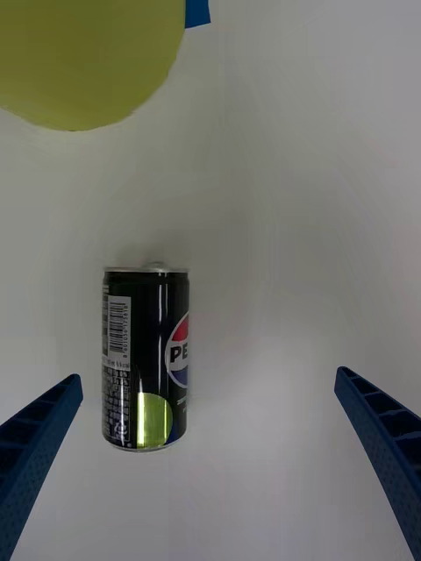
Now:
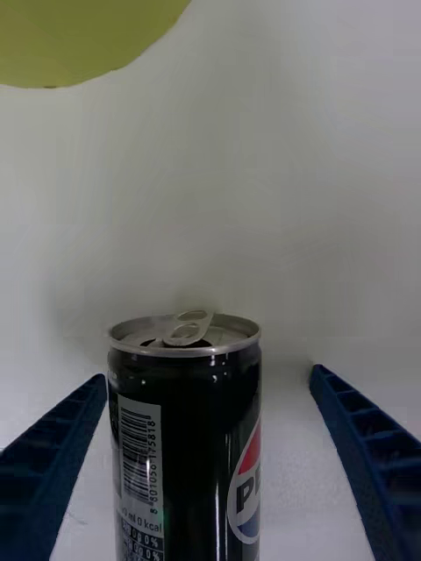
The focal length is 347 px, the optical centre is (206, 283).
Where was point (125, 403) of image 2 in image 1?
[112, 299]
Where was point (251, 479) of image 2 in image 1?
[179, 347]
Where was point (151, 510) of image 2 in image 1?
[123, 356]
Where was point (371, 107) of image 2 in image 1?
[256, 151]
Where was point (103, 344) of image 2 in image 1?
[97, 288]
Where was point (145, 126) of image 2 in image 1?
[129, 156]
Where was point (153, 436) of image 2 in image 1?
[126, 314]
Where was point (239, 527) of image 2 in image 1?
[172, 371]
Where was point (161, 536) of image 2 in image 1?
[129, 369]
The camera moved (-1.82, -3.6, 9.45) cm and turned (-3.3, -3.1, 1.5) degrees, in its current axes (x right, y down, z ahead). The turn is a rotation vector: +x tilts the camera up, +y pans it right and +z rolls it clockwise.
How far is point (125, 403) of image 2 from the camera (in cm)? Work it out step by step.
Same point in image 1: (112, 299)
Lens distortion: small
With the camera's turn undone = (112, 299) rotated by (3.3, 3.1, -1.5) degrees = (132, 281)
Disparity in y = 281 - 403 = -122 px
Pixels from centre = 281 - 283 = -2 px
Depth = (focal length * move down - pixels from centre * move ahead) / disparity = (347 * (-3.6) - (-2) * 9.45) / (-122) = (-1249.2 - (-18.9)) / (-122) = -1230.3 / (-122) = 10.1 cm
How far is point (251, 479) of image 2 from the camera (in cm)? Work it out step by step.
Same point in image 1: (179, 347)
Lens distortion: small
With the camera's turn undone = (179, 347) rotated by (3.3, 3.1, -1.5) degrees = (199, 327)
Disparity in y = 327 - 479 = -152 px
Pixels from centre = 327 - 283 = 44 px
Depth = (focal length * move down - pixels from centre * move ahead) / disparity = (347 * (-3.6) - 44 * 9.45) / (-152) = (-1249.2 - 415.8) / (-152) = -1665 / (-152) = 11.0 cm
